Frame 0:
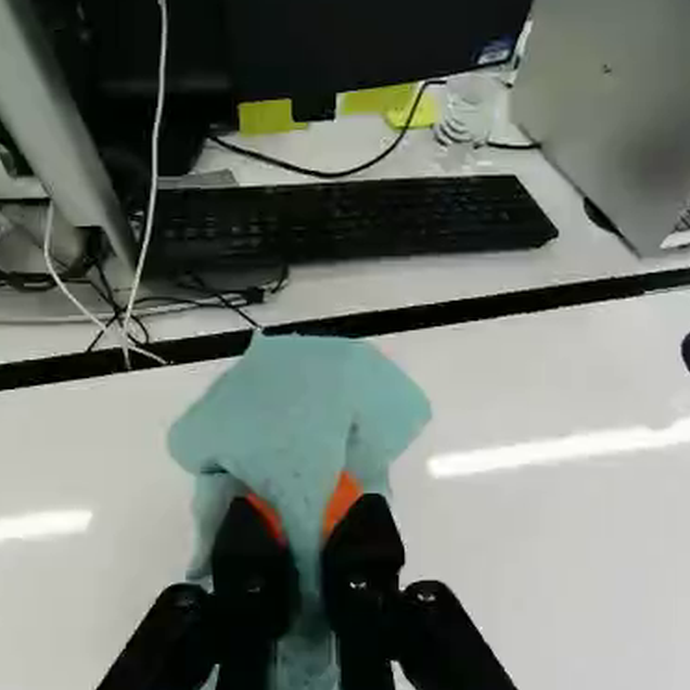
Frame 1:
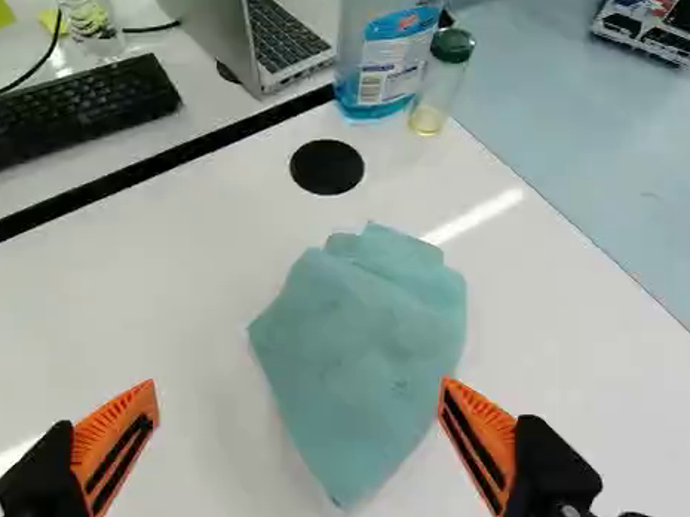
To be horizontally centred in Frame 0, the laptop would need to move left.
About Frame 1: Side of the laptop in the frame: left.
